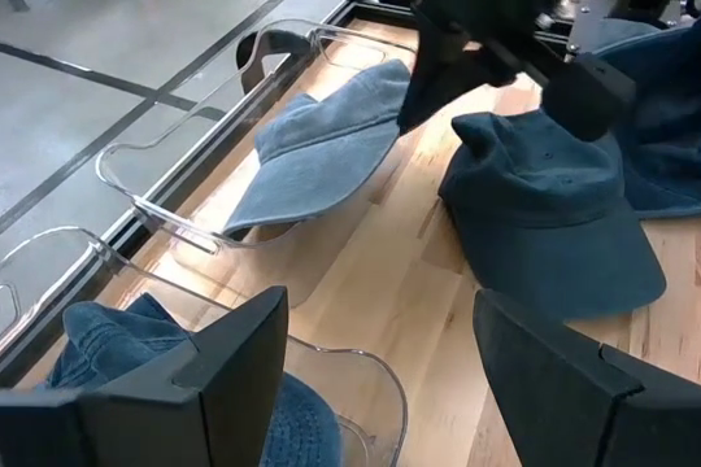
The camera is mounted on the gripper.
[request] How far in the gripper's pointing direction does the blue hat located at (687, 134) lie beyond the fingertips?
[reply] 30.6 centimeters
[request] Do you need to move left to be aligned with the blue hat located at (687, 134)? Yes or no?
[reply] No
